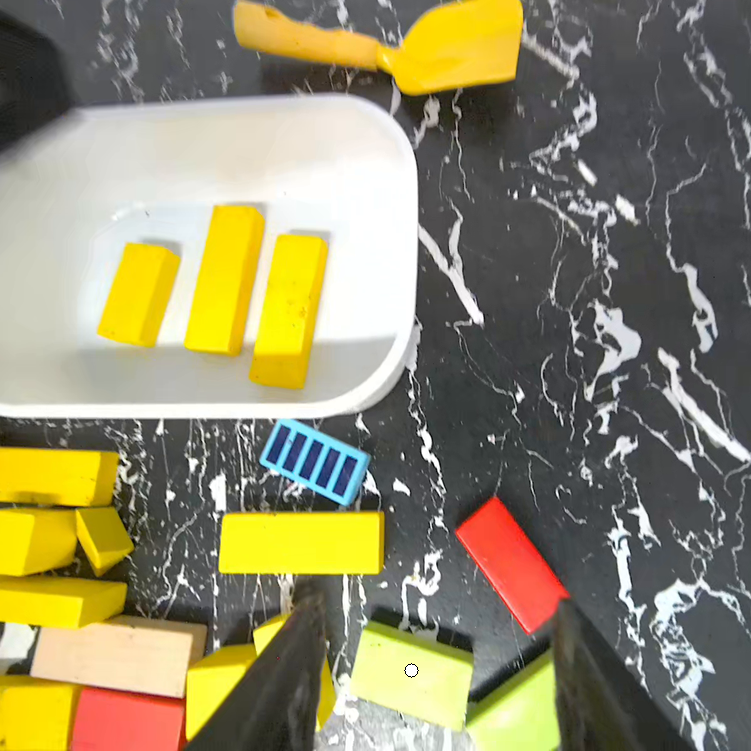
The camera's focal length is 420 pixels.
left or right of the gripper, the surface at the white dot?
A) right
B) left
B) left
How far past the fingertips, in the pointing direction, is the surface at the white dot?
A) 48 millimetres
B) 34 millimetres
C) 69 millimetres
C) 69 millimetres
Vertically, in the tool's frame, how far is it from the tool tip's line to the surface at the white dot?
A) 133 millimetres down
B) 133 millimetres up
A) 133 millimetres down
